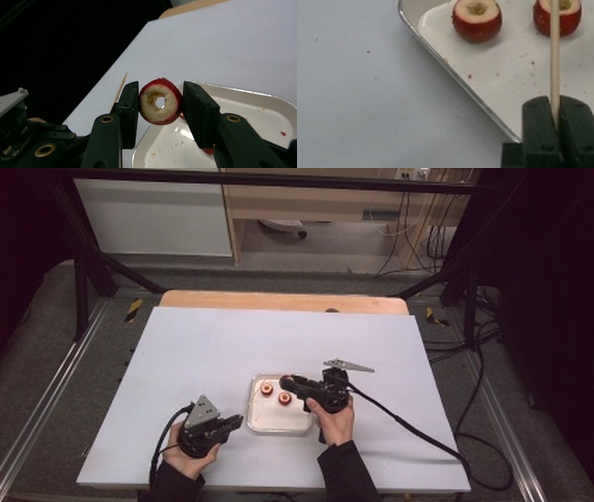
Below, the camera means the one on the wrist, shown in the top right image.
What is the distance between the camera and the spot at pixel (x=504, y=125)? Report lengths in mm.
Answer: That's 148 millimetres.
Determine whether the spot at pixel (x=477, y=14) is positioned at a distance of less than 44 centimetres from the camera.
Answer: Yes
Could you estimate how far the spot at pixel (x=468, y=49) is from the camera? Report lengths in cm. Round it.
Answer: It's about 21 centimetres away.
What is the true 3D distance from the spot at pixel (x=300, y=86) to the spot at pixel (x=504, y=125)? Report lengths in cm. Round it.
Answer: Roughly 11 centimetres in a straight line.
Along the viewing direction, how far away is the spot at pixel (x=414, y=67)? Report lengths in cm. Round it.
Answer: 20 centimetres from the camera.
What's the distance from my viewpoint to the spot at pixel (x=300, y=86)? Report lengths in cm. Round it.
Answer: The camera is 20 centimetres from the spot at pixel (x=300, y=86).
